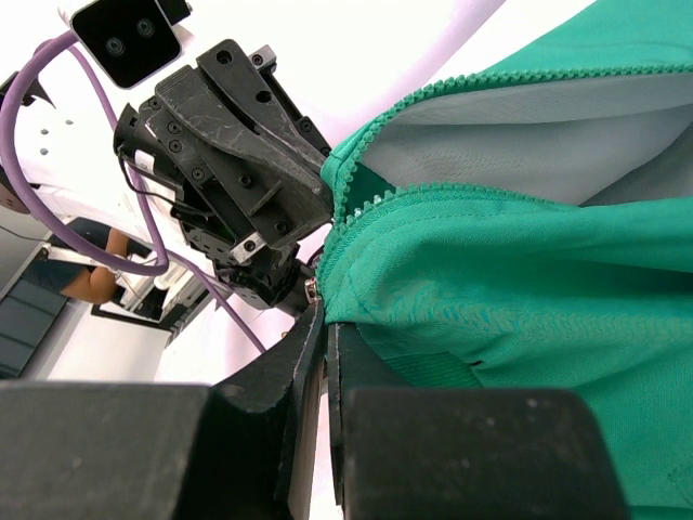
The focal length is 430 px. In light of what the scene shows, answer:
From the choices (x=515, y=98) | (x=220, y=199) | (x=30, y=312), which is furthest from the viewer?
(x=30, y=312)

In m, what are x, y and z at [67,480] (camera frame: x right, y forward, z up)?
(-0.019, 0.029, -0.015)

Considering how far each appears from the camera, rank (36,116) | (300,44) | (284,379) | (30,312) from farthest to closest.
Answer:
1. (30,312)
2. (300,44)
3. (36,116)
4. (284,379)

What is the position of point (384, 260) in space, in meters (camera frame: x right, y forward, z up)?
(0.011, 0.128, 0.002)

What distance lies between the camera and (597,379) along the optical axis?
0.471 feet

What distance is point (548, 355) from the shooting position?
0.453ft

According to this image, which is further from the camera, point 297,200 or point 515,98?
point 297,200

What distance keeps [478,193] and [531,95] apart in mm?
47

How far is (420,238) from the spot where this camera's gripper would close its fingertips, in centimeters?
4.3

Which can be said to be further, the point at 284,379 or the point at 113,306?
the point at 113,306

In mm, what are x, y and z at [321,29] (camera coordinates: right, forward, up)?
(-38, 615, 346)

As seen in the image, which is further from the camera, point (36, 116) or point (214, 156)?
point (36, 116)

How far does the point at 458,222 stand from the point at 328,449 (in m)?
0.100

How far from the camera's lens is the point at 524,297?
0.137 m

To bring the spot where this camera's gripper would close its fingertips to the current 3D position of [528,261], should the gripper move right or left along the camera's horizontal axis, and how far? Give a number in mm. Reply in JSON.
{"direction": "right", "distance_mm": 66}

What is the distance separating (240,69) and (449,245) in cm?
14.8

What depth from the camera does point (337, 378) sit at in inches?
3.22

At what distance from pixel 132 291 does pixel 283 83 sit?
3.537 ft

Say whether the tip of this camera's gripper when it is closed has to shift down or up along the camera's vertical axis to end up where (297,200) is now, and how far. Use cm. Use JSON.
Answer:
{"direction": "up", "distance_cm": 4.6}

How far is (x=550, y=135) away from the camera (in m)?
0.184

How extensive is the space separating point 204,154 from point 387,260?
0.131 metres

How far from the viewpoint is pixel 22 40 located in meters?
0.500

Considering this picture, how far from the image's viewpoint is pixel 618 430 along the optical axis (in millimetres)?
148

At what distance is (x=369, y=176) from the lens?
0.541 feet

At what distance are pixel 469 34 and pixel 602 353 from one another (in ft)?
2.068

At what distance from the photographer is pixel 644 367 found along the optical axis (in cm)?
14.1

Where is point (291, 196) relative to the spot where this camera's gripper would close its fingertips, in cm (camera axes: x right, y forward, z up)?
(-1.9, 4.7, 4.9)
